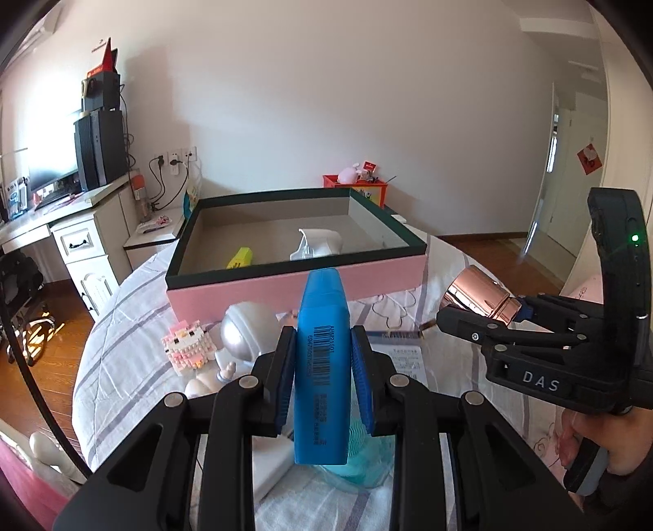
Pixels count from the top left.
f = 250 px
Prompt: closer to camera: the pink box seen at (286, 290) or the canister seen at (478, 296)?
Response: The canister

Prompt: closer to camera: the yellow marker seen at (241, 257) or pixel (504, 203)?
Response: The yellow marker seen at (241, 257)

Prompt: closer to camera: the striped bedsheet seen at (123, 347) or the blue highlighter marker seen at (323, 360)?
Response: The blue highlighter marker

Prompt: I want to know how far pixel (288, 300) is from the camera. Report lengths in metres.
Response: Around 0.246 metres

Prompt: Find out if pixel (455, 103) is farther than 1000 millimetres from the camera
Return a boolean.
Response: True

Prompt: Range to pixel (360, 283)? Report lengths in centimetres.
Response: Around 26.2 centimetres

